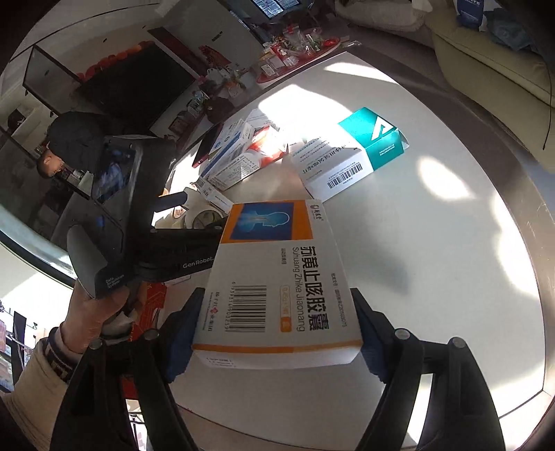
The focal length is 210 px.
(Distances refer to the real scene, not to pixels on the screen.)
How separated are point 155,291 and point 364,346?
314 mm

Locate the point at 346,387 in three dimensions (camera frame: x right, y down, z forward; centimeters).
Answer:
(5.0, 11.0, 11.7)

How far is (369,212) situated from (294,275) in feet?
0.338

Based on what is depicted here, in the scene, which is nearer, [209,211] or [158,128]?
[209,211]

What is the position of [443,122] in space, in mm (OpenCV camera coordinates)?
(181, -119, 153)

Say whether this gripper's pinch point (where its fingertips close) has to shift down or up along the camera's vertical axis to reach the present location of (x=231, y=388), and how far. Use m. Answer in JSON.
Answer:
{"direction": "down", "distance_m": 0.117}

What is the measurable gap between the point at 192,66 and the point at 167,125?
5.987 feet

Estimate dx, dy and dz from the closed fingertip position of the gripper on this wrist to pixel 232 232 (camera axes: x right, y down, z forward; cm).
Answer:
(-3.0, -3.7, 1.2)

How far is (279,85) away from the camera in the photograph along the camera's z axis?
458 millimetres

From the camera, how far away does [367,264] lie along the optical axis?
15.3 centimetres

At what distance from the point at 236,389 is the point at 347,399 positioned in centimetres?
10.8

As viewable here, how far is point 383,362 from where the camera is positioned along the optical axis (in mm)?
61

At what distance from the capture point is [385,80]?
0.774ft

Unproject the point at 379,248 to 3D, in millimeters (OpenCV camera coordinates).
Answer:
(81, 12, 153)

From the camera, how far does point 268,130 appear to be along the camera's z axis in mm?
241

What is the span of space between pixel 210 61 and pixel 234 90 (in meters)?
1.112

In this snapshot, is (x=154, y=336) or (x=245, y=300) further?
(x=245, y=300)

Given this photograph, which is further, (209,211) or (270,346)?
(209,211)

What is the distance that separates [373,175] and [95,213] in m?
0.237

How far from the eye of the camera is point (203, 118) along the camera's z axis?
2.420 m

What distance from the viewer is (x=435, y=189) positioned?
140 mm

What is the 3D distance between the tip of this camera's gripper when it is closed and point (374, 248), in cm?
8.4

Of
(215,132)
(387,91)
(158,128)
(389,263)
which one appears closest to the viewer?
(389,263)

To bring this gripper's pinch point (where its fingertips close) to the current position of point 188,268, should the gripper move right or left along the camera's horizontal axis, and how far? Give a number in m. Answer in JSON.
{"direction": "left", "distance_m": 0.061}

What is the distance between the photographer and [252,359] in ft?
0.264

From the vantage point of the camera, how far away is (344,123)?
0.197m

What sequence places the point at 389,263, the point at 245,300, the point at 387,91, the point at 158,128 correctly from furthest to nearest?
the point at 158,128 > the point at 387,91 > the point at 389,263 > the point at 245,300
